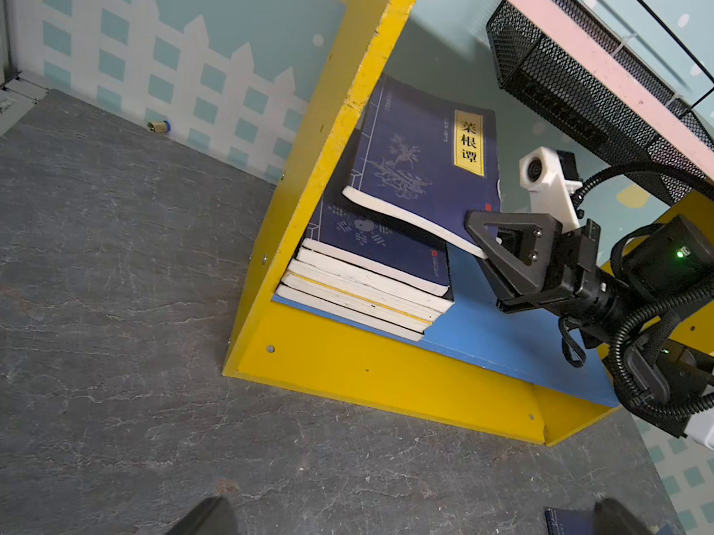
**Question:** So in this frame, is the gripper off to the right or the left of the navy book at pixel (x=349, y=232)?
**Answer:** right

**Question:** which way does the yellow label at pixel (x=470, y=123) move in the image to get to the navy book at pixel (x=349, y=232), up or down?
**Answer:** down

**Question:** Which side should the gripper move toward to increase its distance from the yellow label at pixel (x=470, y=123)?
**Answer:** left

